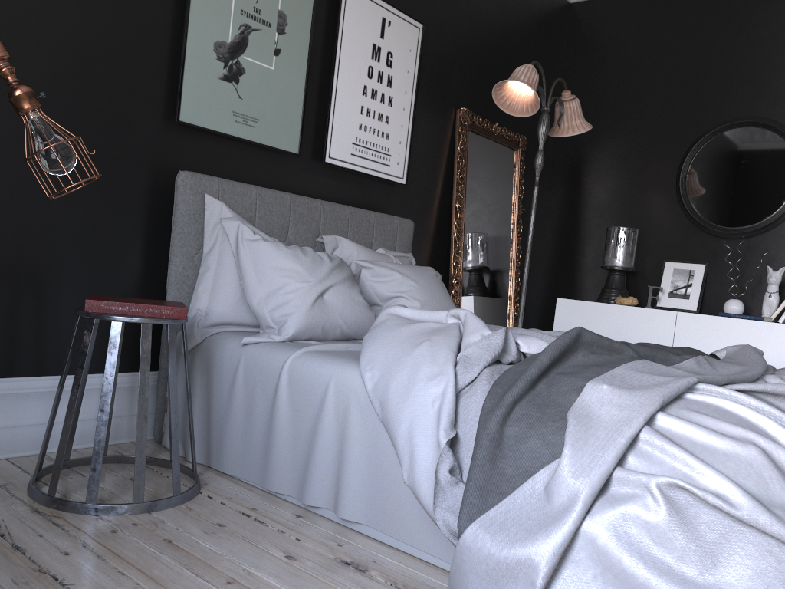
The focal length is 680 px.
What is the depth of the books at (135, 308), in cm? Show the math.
Edges: (84, 303), (187, 312)
Physical span: about 39.2 cm
Span in the image = sqrt((187 - 84)^2 + (312 - 303)^2) = 103 px
Depth = focal length * physical span / span in the image = 680 * 39.2 / 103 = 258.8 cm
